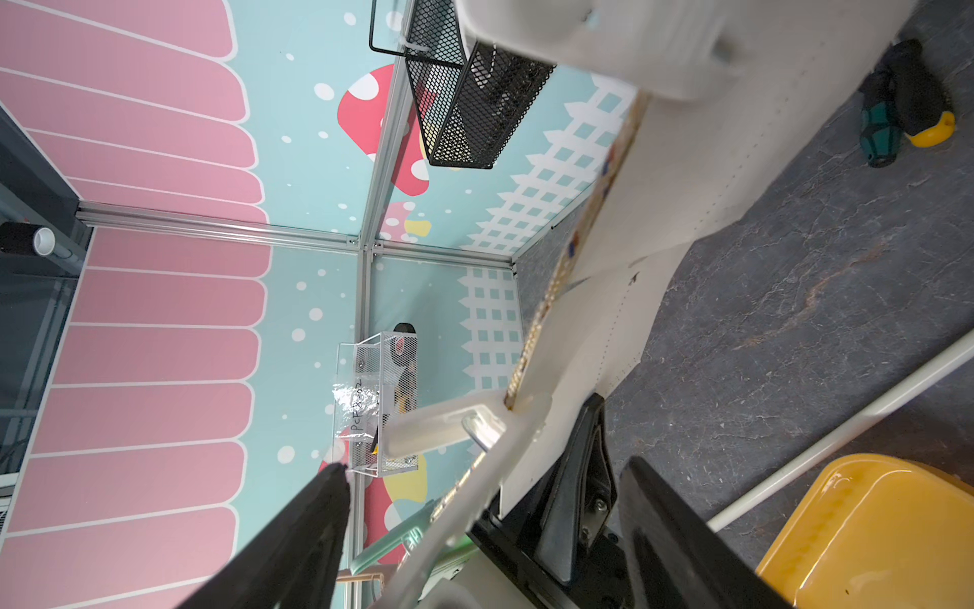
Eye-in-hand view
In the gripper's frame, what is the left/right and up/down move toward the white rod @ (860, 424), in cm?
Right 36.5 cm, then down 16.2 cm.
